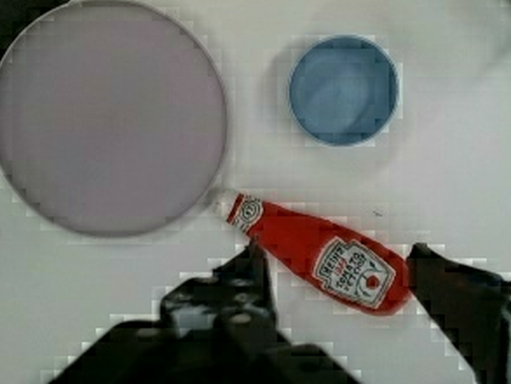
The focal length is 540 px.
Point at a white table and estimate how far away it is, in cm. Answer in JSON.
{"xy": [470, 166], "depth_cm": 59.4}
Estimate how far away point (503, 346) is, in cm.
12.5
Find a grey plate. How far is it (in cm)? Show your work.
Location: (107, 114)
Opposite edges: (109, 0), (109, 236)
Apparent size = 236 - 0 = 236 px
Actual size ≈ 24.0 cm
Distance = focal length * actual size / apparent size = 540 * 24.0 / 236 = 54.9 cm
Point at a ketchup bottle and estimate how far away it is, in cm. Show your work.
Location: (316, 253)
Opposite edges: (232, 209), (407, 296)
Apparent size = sqrt((407 - 232)^2 + (296 - 209)^2) = 195 px
Actual size ≈ 19.5 cm
Distance = focal length * actual size / apparent size = 540 * 19.5 / 195 = 54.0 cm
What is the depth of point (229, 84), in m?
0.583
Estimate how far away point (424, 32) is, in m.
0.596
